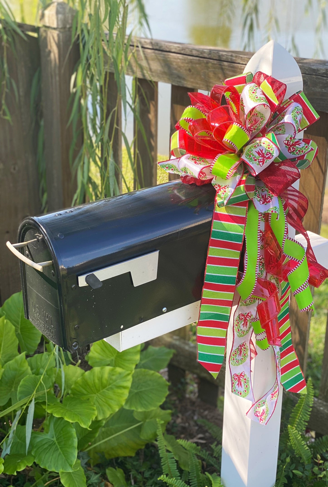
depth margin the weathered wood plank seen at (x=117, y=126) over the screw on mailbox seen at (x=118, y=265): 88 cm
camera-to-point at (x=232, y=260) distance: 154 cm
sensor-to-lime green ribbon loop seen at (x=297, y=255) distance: 160 cm
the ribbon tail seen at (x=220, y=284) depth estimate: 156 cm
